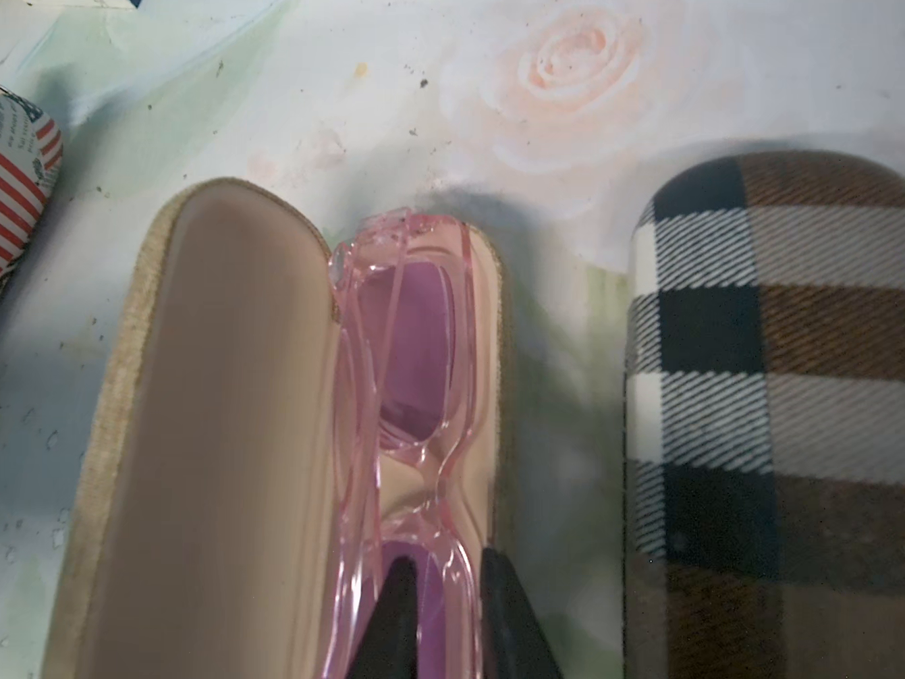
<question>The plaid case located at (802, 385): lateral and vertical shift needed to align the TCP?
(A) left: 6.7 centimetres, down: 3.8 centimetres
(B) left: 6.7 centimetres, up: 3.8 centimetres
(C) right: 6.7 centimetres, down: 3.8 centimetres
(D) right: 6.7 centimetres, up: 3.8 centimetres</question>
<answer>D</answer>
<question>Along the gripper's forward direction, how far do the fingertips have left to the plaid case located at (802, 385)?</question>
<answer>0.9 centimetres</answer>
